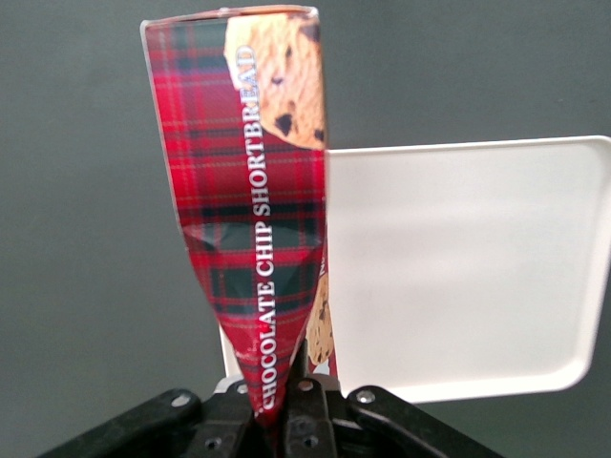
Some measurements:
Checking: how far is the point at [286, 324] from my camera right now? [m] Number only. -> 0.099
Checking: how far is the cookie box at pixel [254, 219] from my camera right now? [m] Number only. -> 0.092
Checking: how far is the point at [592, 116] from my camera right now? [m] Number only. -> 0.337
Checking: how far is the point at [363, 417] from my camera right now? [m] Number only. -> 0.101
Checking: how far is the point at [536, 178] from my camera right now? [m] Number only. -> 0.347
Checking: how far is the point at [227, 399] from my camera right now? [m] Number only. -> 0.111
